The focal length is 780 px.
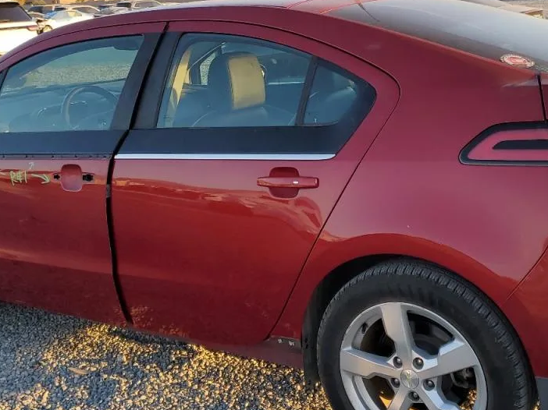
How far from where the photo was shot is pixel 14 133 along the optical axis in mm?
3820

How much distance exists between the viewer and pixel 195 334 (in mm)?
3342

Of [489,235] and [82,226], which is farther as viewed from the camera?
[82,226]

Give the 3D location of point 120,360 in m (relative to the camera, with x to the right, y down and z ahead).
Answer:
(-0.76, 0.77, 3.91)

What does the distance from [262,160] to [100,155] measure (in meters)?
0.85

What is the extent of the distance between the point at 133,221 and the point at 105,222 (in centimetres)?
17

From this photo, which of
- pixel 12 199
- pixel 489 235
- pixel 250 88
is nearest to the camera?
pixel 489 235

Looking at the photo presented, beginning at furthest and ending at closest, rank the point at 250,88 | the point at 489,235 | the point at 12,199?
the point at 12,199 → the point at 250,88 → the point at 489,235

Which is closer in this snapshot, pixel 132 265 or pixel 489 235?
pixel 489 235

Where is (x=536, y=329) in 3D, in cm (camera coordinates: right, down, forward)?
(81, 38, 238)

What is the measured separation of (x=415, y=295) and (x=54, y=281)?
6.20ft

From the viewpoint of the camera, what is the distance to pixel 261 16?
3.06 metres

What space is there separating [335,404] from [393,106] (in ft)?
3.72

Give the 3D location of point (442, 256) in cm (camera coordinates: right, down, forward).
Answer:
(53, 16, 247)

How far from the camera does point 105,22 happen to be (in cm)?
360

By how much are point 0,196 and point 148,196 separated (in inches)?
39.0

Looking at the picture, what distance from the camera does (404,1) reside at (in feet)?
11.1

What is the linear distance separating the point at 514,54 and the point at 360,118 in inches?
22.8

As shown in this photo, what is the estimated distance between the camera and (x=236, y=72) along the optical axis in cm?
318

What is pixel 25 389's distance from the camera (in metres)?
3.70

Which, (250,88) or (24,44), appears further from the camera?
(24,44)

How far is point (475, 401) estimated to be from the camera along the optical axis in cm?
261

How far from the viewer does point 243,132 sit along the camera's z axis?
2.99 meters
